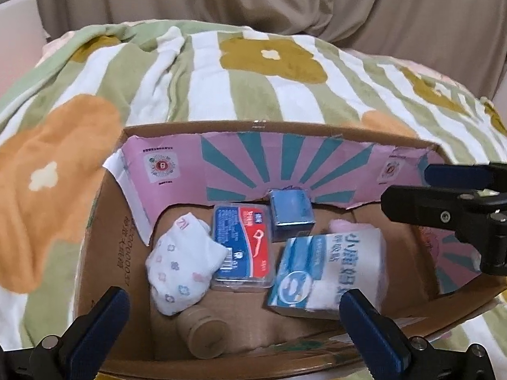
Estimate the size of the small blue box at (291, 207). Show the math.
Actual span ≈ 4.5 cm
Edge pixels: (290, 189), (294, 236)
Apparent span = √((294 − 290)² + (236 − 189)²) = 47 px
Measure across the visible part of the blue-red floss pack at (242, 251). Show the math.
Actual span ≈ 7.7 cm
Edge pixels: (242, 291), (243, 205)
Apparent span = √((243 − 242)² + (291 − 205)²) = 86 px
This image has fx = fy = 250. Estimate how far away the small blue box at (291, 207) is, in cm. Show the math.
Depth = focal length × actual span / apparent span = 250 × 4.5 / 47 = 23.9 cm
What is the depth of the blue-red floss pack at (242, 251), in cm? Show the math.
Depth = focal length × actual span / apparent span = 250 × 7.7 / 86 = 22.4 cm
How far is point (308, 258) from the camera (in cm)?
19.5
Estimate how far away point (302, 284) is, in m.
0.18
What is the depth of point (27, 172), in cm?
23.0
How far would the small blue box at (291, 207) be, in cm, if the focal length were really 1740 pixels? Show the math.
Depth = focal length × actual span / apparent span = 1740 × 4.5 / 47 = 166.6 cm
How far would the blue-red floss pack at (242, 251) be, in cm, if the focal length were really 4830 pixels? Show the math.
Depth = focal length × actual span / apparent span = 4830 × 7.7 / 86 = 432.5 cm
